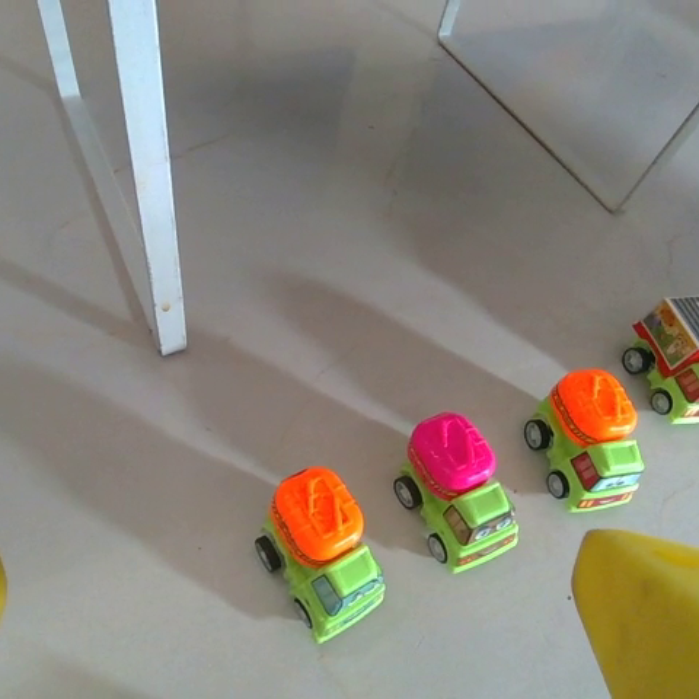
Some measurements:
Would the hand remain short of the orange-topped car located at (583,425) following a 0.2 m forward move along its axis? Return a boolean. False
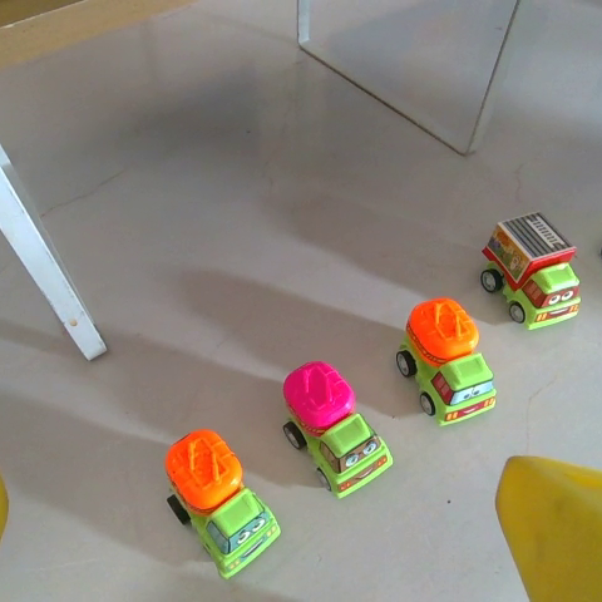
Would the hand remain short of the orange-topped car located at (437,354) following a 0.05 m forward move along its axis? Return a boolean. True
